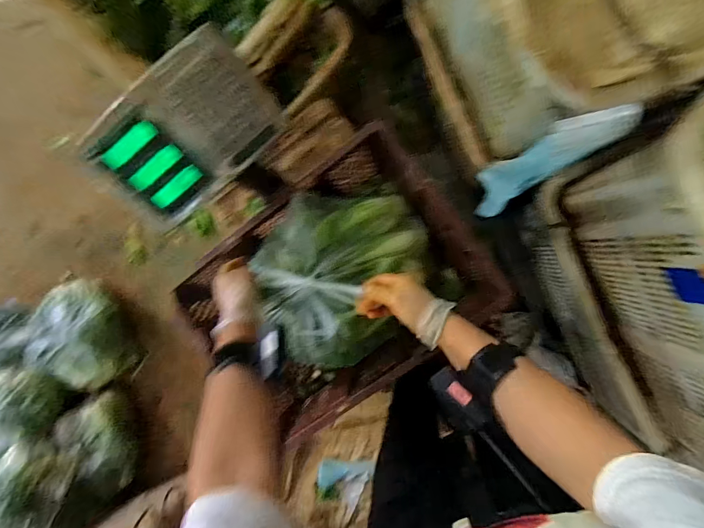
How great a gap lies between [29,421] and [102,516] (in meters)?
0.409

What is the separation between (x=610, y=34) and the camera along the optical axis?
13.96 inches

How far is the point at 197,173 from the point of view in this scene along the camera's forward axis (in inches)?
18.57

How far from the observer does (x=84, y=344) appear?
48.36 inches

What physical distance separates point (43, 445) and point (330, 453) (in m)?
0.960

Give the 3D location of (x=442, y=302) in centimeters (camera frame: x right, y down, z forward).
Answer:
(11.5, 4.8, 43.5)

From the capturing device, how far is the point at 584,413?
0.325 meters

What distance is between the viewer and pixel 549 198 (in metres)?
0.685

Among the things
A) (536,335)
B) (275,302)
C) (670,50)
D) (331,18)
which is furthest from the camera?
(536,335)

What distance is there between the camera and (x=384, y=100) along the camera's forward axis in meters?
1.266

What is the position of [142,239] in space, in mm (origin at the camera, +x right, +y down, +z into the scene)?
(-802, -94, 1314)

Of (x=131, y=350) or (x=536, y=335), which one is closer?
(x=536, y=335)

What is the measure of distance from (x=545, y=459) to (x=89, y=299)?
4.770 ft

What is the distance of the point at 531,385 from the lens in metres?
0.351

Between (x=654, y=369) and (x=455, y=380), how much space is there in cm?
46.2

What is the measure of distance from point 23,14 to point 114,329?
1.221 metres

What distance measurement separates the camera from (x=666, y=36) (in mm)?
331

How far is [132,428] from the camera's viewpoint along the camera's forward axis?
1313 mm

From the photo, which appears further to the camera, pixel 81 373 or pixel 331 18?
pixel 81 373

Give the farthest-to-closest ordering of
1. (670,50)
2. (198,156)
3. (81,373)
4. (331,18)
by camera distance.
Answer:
(81,373), (331,18), (198,156), (670,50)

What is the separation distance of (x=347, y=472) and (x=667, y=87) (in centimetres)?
135.9

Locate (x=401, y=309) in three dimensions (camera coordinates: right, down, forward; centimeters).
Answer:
(6.3, 5.8, 43.4)
